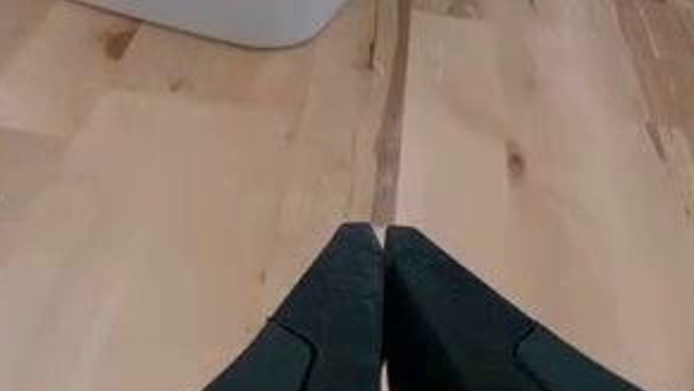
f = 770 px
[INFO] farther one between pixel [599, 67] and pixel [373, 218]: pixel [599, 67]
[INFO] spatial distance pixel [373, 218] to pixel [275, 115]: 0.07 metres
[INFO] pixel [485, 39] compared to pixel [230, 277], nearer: pixel [230, 277]
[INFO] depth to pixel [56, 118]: 0.31 metres
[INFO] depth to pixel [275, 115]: 0.34 metres
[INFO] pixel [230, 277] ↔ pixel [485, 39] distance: 0.21 metres
